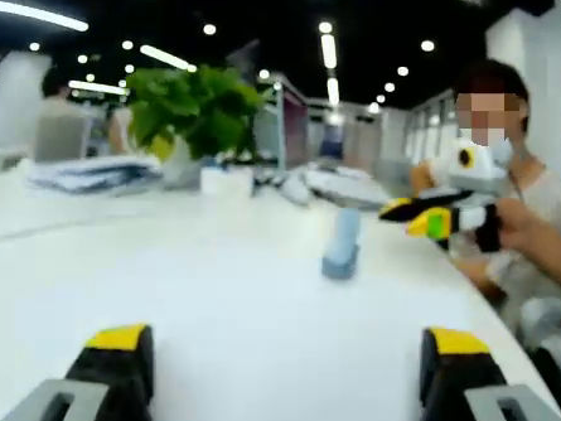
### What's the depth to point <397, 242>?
33.9cm

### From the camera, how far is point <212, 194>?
50.3cm

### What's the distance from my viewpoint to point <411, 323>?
16.4cm

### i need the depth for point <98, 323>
12.8cm

